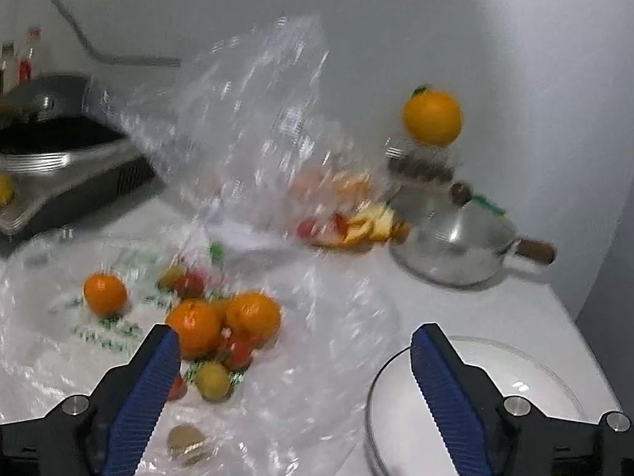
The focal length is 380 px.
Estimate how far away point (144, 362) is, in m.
0.088
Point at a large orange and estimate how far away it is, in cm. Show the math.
Location: (195, 322)
Edge pixels: (182, 300), (207, 353)
Size in the image = sqrt((207 - 182)^2 + (353 - 300)^2) = 59 px
Real size: about 4.4 cm
Distance = focal length * real size / size in the image = 380 * 4.4 / 59 = 28.3 cm
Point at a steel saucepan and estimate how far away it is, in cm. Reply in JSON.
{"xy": [450, 260], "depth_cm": 39.7}
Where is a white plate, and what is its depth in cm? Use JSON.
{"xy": [416, 470], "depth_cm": 20.0}
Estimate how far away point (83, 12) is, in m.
0.666
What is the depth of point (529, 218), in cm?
67.8
